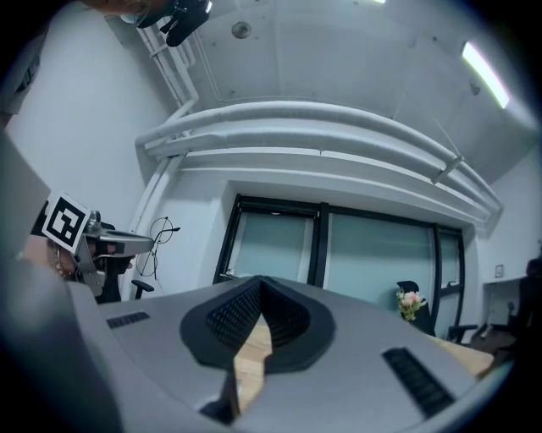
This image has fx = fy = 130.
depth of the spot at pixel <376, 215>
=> Close to 1125 mm.
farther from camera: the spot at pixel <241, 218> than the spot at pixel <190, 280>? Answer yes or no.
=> Yes
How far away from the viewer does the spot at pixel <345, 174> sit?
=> It's about 1008 mm away.
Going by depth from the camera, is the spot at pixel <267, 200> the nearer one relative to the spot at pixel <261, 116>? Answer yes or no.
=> No
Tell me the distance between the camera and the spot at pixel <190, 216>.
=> About 1043 mm from the camera.
